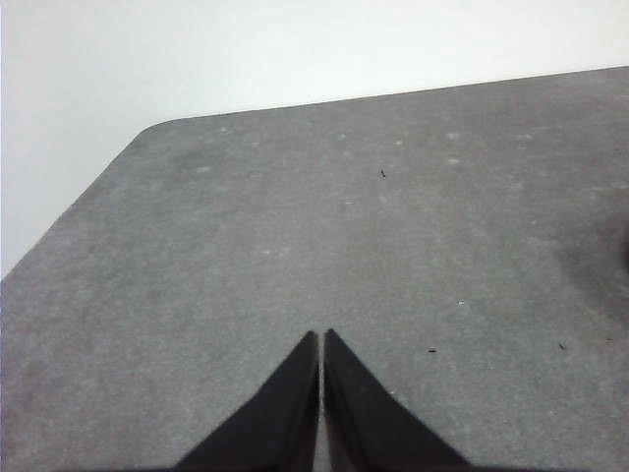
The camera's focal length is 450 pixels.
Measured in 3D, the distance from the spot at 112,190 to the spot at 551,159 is 476 mm.
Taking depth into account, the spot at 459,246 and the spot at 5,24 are 685 mm apart.
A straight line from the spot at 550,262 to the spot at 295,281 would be 185 mm long.
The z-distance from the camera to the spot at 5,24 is 620 mm.
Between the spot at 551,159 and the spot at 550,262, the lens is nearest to the spot at 550,262.
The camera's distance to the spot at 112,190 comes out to 513 mm.
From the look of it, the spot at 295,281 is 336 mm from the camera.
